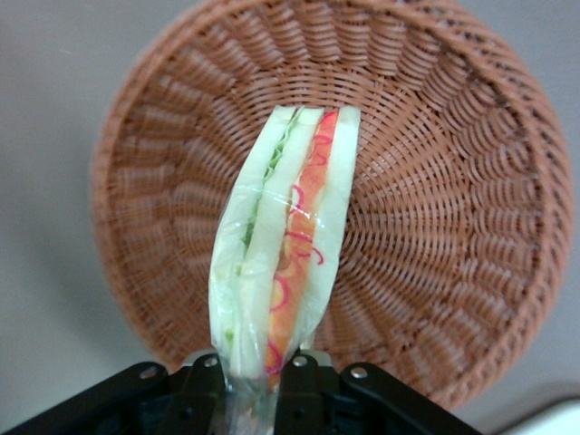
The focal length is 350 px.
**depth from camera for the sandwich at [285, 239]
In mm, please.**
137

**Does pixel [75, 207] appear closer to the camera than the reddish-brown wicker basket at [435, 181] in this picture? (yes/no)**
No

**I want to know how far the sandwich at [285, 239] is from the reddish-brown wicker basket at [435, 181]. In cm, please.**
14.2

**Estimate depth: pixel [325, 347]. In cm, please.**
27.9

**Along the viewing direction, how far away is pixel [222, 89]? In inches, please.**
9.5

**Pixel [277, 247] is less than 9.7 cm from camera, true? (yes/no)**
No

